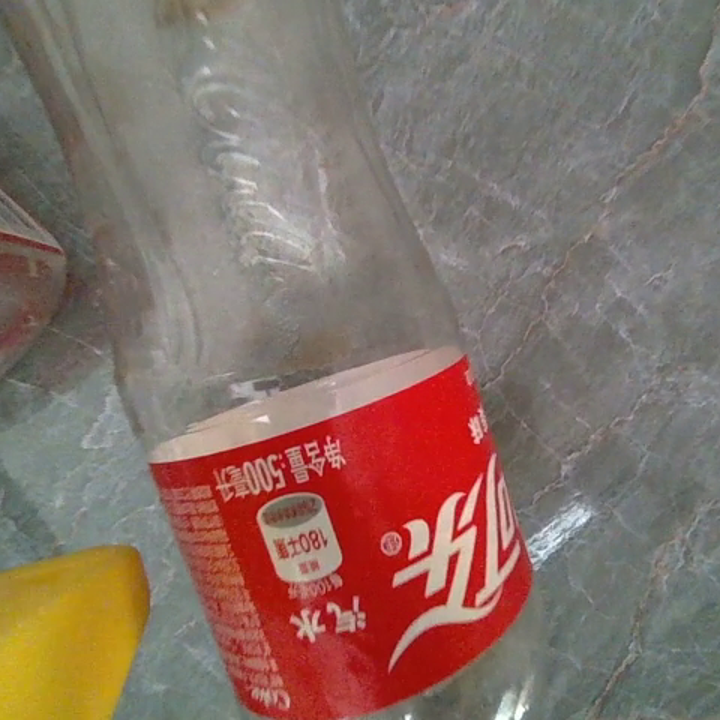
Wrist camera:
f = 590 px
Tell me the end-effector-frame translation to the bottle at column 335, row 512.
15 millimetres to the left / 14 millimetres up / 2 millimetres back
